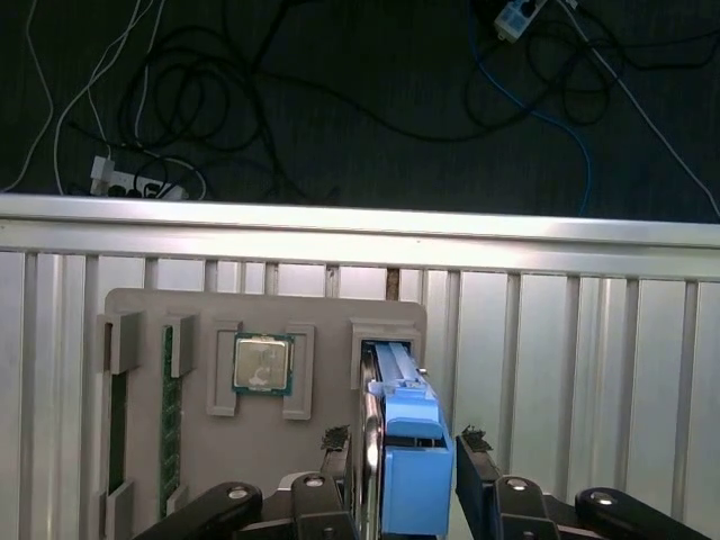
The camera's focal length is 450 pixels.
the depth at pixel (x=84, y=115), in mm? Format: JSON
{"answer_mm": 1121}
Determine whether the disk @ (x=408, y=388) is positioned farther from the camera than the grey holder tray @ (x=260, y=450). Format: JSON
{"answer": false}
the depth at the slatted metal table @ (x=540, y=371), in mm? Format: JSON
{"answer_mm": 294}
Estimate depth: the processor chip @ (x=262, y=365). [mm] Format: JSON
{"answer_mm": 272}
